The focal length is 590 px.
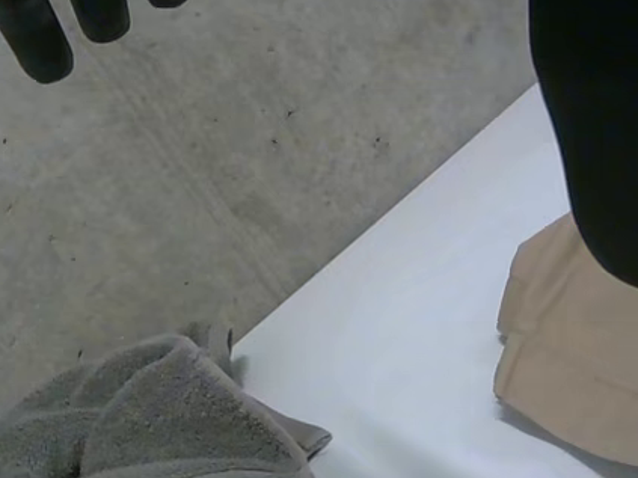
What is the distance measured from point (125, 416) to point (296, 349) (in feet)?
0.602

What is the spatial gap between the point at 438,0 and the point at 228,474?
0.653 m

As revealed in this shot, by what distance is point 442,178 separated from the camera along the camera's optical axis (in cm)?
71.3

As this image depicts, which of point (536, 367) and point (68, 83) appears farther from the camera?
point (68, 83)

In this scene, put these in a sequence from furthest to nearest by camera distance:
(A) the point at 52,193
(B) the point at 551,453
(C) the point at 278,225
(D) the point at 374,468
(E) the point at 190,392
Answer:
(C) the point at 278,225
(A) the point at 52,193
(E) the point at 190,392
(D) the point at 374,468
(B) the point at 551,453

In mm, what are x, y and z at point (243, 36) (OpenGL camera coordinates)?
(-87, 234, -668)

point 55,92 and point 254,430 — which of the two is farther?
point 55,92

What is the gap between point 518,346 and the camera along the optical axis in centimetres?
30.8

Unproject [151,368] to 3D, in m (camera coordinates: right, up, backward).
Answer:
(-0.113, -0.087, -0.396)

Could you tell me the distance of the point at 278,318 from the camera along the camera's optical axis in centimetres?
64.7

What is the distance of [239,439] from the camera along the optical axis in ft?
1.197

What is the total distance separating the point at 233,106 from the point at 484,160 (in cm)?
28.8

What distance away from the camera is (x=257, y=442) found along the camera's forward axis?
36.2 centimetres

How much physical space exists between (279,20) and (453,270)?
385 millimetres

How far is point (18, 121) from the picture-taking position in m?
0.576

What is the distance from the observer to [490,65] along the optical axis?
0.804 meters

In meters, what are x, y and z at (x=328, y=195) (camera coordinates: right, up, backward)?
(0.010, 0.053, -0.711)

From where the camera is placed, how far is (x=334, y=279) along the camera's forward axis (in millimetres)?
638

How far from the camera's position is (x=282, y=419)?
40.9cm

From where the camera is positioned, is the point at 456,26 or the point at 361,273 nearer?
the point at 361,273

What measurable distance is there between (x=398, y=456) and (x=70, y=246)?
1.375 feet

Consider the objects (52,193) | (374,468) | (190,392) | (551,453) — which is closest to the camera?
(551,453)

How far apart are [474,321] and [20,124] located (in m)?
0.475
